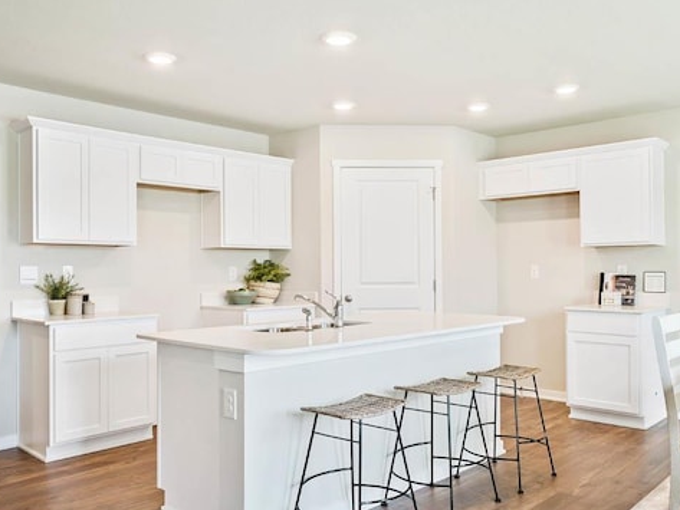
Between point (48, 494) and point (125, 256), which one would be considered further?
point (125, 256)

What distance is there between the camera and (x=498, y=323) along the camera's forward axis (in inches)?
150

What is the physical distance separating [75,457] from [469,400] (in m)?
2.53

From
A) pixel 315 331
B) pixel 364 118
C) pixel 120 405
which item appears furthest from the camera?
pixel 364 118

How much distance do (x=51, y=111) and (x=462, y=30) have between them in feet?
9.77

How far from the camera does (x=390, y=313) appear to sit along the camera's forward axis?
4.30m

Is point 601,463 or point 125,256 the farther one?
point 125,256

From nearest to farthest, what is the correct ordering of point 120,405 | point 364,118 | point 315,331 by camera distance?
point 315,331 → point 120,405 → point 364,118

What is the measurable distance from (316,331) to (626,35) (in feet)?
7.61

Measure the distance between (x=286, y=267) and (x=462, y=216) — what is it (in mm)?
1665

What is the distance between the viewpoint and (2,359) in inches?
171

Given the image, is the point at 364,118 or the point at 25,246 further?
the point at 364,118

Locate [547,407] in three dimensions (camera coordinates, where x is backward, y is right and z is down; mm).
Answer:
(-5273, 1782, 1311)

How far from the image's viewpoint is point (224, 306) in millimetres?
5391

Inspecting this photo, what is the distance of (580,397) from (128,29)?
13.2 ft

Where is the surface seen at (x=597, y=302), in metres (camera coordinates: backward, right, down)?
(-5.22, 2.19, 0.40)

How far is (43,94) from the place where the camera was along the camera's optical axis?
4.55 m

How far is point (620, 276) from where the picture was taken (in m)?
5.06

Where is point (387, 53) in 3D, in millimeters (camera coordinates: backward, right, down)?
(-3689, 281, -1181)

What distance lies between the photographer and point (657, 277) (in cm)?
488

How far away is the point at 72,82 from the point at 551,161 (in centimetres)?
371

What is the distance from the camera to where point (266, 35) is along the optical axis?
3419 mm

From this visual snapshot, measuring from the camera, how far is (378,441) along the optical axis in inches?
126
